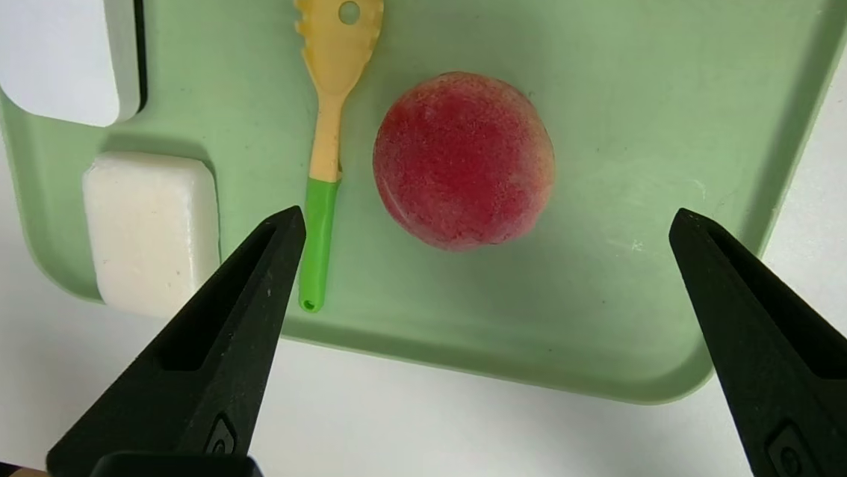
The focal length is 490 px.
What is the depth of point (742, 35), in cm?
20.8
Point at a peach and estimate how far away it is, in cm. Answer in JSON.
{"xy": [464, 169], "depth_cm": 16.4}
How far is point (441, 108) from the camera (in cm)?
16.8
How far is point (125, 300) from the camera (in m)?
0.253
